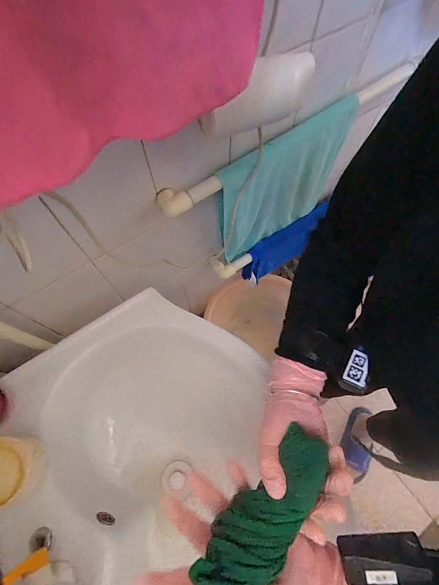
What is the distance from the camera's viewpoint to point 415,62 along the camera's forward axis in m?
0.64

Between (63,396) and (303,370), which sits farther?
(63,396)

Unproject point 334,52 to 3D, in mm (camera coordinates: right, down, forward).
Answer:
(206, -430, 515)

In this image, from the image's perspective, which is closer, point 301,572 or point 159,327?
point 301,572

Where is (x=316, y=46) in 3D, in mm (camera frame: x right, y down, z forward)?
(159, -402, 470)

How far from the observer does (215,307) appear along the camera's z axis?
39.49 inches

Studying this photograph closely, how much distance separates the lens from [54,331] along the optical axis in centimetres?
59.8

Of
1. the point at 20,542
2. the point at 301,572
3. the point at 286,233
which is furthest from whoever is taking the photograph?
the point at 286,233

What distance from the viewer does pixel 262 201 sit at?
2.154 feet

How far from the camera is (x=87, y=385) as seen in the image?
1.599ft

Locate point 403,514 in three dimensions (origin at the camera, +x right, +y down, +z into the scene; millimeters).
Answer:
(231, 279, 359)

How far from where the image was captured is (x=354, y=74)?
589mm

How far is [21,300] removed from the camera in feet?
1.57

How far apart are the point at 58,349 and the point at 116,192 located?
0.923 feet

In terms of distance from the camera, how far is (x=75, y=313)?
59.2cm

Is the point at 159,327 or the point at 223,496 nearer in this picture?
the point at 223,496

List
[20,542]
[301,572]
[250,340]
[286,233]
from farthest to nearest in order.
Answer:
[250,340] → [286,233] → [20,542] → [301,572]

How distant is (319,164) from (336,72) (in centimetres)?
17.0

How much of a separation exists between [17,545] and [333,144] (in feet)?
2.89

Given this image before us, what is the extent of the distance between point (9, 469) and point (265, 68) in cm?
68.4

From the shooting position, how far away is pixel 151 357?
51.9 cm

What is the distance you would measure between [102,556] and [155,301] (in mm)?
379

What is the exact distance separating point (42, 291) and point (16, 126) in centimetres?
38.6
